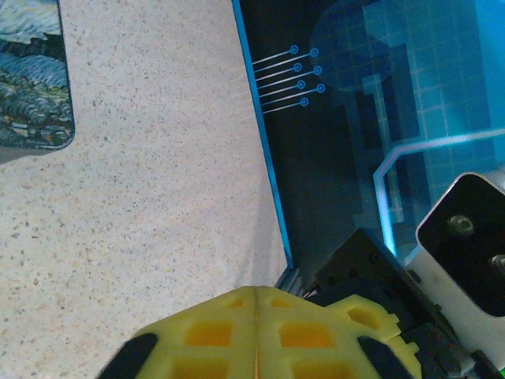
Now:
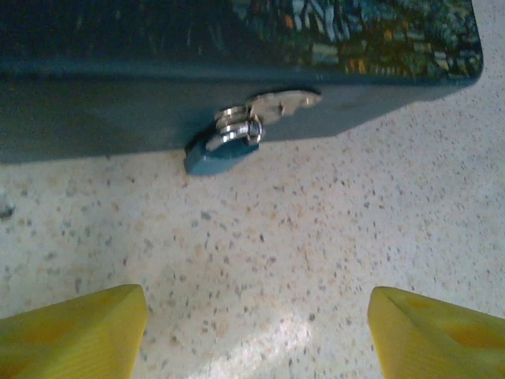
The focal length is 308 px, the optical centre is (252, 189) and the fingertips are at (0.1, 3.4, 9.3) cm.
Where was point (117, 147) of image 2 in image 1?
out of view
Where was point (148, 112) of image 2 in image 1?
out of view
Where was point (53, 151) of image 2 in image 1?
out of view
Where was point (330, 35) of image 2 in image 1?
out of view
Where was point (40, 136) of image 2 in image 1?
out of view
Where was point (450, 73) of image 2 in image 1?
[30, 139]
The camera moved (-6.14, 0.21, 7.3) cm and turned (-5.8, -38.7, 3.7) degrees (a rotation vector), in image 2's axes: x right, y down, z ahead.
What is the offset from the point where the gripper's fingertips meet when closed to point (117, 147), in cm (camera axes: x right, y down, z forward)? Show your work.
Same point in image 1: out of view, so can't triangulate
Depth by eye ~ 10.7 cm
Right of the camera = (x - centre x) * depth / focal length = (117 - 252) * 10.7 / 308 = -4.7 cm
Down from the camera = (y - centre y) * depth / focal length = (147 - 189) * 10.7 / 308 = -1.5 cm
From the fingertips = (right, down, depth) - fingertips = (-4.7, -1.5, 10.7) - (0.1, 3.4, 9.3) = (-4.8, -4.9, 1.4) cm
Between the fingers? no
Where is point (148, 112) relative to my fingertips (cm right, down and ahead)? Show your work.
Same point in image 1: out of view, so can't triangulate
Depth by eye ~ 7.6 cm
Right of the camera = (x - centre x) * depth / focal length = (148 - 252) * 7.6 / 308 = -2.6 cm
Down from the camera = (y - centre y) * depth / focal length = (112 - 189) * 7.6 / 308 = -1.9 cm
From the fingertips = (right, down, depth) - fingertips = (-2.6, -1.9, 7.6) - (0.1, 3.4, 9.3) = (-2.7, -5.3, -1.7) cm
Between the fingers? no
